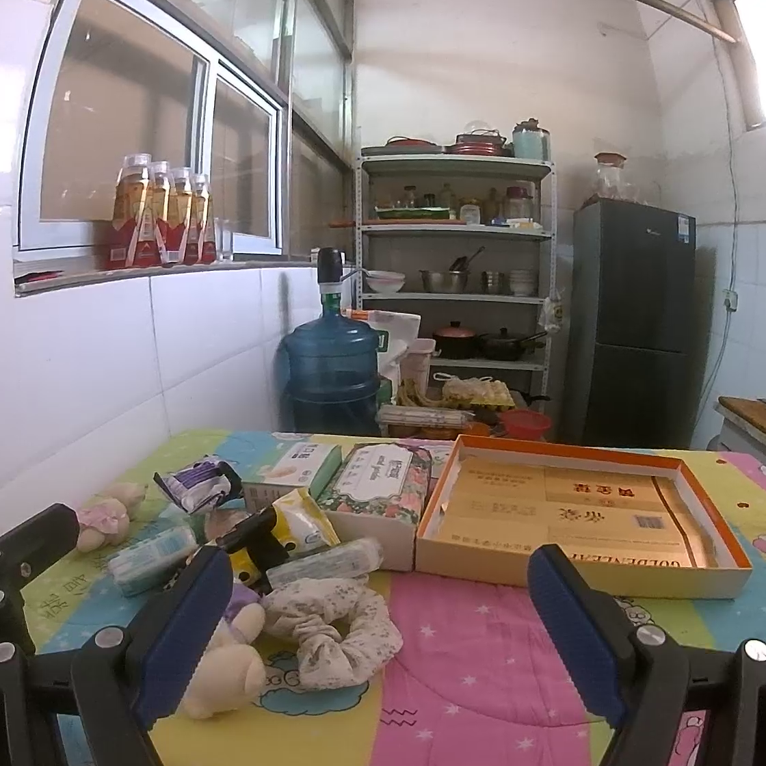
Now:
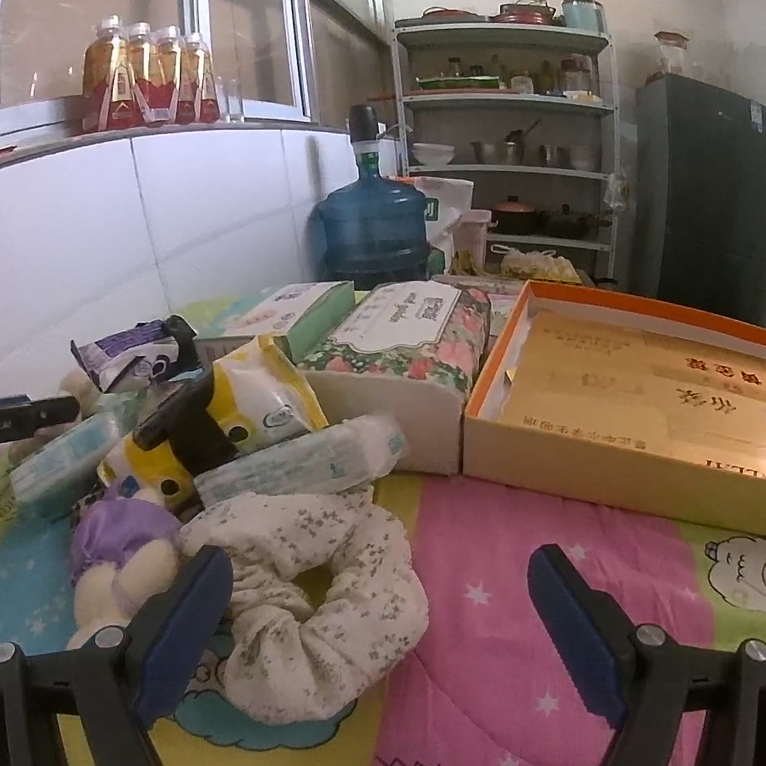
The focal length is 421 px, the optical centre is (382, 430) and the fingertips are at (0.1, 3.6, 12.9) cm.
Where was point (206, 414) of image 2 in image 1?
[271, 534]
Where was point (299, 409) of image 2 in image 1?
[323, 533]
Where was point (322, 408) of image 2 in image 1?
[335, 533]
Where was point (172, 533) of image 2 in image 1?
[258, 600]
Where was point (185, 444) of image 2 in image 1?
[256, 551]
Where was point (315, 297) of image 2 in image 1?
[321, 459]
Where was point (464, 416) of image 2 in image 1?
[416, 537]
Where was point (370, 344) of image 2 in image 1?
[361, 495]
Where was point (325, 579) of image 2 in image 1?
[345, 624]
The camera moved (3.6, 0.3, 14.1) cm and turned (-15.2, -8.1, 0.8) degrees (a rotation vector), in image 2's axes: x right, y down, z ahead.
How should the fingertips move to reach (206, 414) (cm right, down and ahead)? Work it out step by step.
Match in image 1: (271, 534)
Lens distortion: small
With the camera's turn undone = (271, 534) rotated by (15.2, 8.1, -0.8) degrees = (336, 420)
Parallax in x = 336 - 206 = 130 px
Pixels from centre = 336 - 382 = -46 px
Depth = (focal length · move right - pixels from centre · move ahead) / parallax = (421 · 3.6 - (-46) · 14.1) / 130 = (1515.6 - (-648.6)) / 130 = 2164.2 / 130 = 16.6 cm
Right of the camera ≈ -7.4 cm
Down from the camera ≈ -0.7 cm
Offset = (right, down, depth) - fingertips = (-7.4, -0.7, 16.6) - (0.1, 3.6, 12.9) = (-7.5, -4.3, 3.7) cm
Between the fingers? no
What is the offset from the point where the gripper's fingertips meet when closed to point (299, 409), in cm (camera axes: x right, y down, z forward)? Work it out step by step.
Match in image 1: (323, 533)
Lens distortion: small
With the camera's turn undone = (323, 533) rotated by (15.2, 8.1, -0.8) degrees = (385, 419)
Parallax in x = 385 - 299 = 86 px
Pixels from centre = 385 - 382 = 3 px
Depth = (focal length · move right - pixels from centre · move ahead) / parallax = (421 · 3.6 - 3 · 14.1) / 86 = (1515.6 - 42.3) / 86 = 1473.3 / 86 = 17.1 cm
Right of the camera = (x - centre x) · depth / focal length = (299 - 382) · 17.1 / 421 = -3.4 cm
Down from the camera = (y - centre y) · depth / focal length = (409 - 430) · 17.1 / 421 = -0.9 cm
Offset = (right, down, depth) - fingertips = (-3.4, -0.9, 17.1) - (0.1, 3.6, 12.9) = (-3.5, -4.5, 4.2) cm
Between the fingers? no
